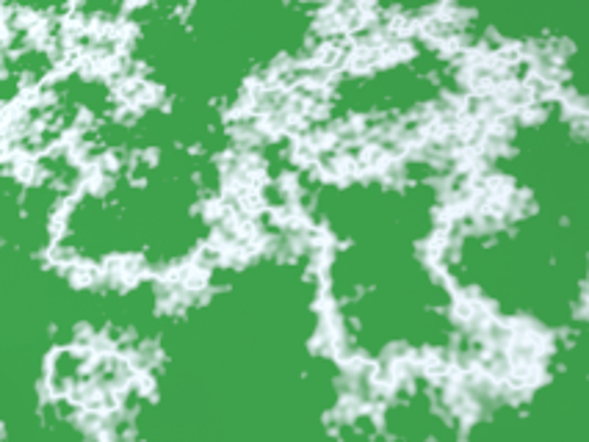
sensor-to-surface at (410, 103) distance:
215 mm.
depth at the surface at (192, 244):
207 mm.
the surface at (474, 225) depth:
200 mm.
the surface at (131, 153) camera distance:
220 mm.
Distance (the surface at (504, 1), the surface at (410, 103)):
42 mm.
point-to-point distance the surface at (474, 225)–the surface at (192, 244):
76 mm.
